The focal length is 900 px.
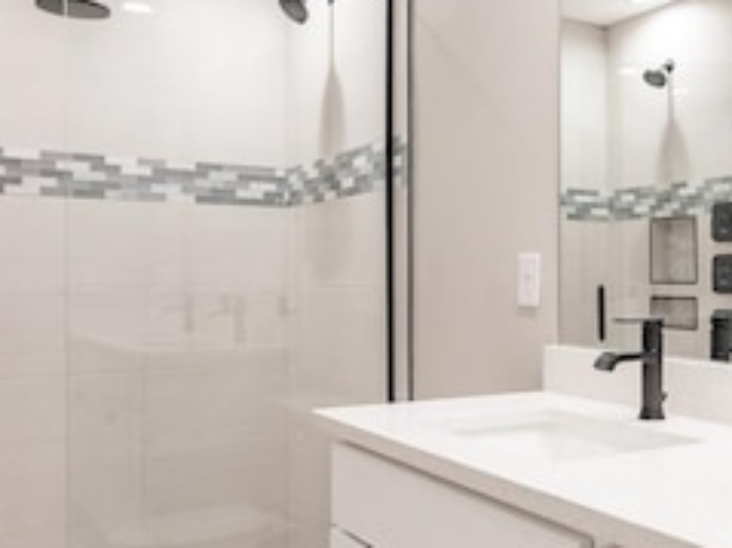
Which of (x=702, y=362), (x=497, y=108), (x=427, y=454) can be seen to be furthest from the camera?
(x=497, y=108)

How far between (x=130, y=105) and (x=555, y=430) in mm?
1838

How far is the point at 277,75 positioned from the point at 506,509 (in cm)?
216

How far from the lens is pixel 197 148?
303 cm

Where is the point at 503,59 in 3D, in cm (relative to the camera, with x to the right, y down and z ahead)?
(35, -53, 220)

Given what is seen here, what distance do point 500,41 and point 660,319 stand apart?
2.86 ft

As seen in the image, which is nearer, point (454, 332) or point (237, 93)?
point (454, 332)

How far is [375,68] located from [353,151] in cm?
27

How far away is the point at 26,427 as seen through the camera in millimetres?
3013

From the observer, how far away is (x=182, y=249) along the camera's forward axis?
9.80ft

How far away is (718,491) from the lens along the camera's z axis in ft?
3.40

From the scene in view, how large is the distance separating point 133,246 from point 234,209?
1.07 feet

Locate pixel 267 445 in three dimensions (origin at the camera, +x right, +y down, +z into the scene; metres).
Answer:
(-0.30, 0.56, 3.00)

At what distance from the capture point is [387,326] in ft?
8.92

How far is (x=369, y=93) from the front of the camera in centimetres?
282

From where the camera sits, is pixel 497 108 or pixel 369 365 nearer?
pixel 497 108

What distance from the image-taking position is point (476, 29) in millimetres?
2315

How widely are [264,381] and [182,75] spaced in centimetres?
101

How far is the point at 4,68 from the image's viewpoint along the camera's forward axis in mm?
3052

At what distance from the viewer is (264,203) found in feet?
10.0

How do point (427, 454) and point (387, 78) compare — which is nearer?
point (427, 454)

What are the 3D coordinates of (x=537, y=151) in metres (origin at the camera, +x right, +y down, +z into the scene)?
(0.41, -0.29, 2.07)

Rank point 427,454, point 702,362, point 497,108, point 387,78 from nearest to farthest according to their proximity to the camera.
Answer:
1. point 427,454
2. point 702,362
3. point 497,108
4. point 387,78
